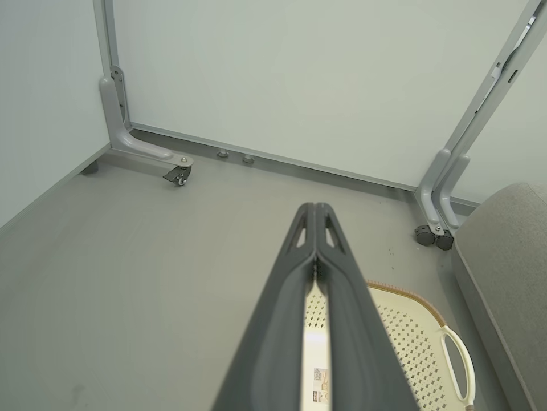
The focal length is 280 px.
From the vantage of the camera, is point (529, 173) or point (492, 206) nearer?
point (492, 206)

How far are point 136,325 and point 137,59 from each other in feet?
2.082

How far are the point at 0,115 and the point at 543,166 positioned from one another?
52.18 inches

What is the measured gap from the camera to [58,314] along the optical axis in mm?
521

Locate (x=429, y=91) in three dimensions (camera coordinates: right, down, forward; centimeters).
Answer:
(41.6, -30.7, 68.9)

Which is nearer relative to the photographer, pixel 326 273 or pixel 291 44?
pixel 326 273

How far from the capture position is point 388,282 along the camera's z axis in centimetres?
66.9

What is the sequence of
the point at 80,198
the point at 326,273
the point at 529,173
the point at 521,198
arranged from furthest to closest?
the point at 529,173 > the point at 80,198 > the point at 521,198 > the point at 326,273

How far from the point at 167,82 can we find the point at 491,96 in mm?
878

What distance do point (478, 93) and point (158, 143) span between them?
95.8 centimetres

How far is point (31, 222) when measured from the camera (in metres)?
0.651

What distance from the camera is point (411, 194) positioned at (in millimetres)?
974

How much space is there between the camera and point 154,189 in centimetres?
78.9

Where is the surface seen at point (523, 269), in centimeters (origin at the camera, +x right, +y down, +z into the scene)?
(45.4, 11.8, 45.1)

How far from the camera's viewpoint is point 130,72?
2.504ft

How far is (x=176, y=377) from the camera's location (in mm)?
475

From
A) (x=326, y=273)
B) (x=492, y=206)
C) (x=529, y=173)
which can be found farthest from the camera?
(x=529, y=173)

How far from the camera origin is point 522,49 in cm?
59.2

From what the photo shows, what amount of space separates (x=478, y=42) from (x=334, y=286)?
831 mm

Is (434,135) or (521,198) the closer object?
(521,198)

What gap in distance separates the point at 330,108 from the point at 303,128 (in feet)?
0.314

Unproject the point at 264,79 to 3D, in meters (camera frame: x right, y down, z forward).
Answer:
(-0.022, -0.332, 0.730)

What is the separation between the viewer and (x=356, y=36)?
0.636 metres
